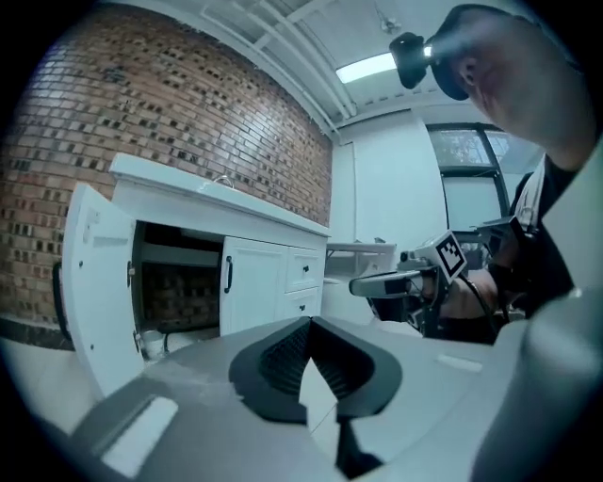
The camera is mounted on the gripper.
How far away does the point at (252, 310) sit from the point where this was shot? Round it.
20 inches
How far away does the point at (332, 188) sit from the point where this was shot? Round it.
78 inches
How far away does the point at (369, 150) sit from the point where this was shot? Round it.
67 inches
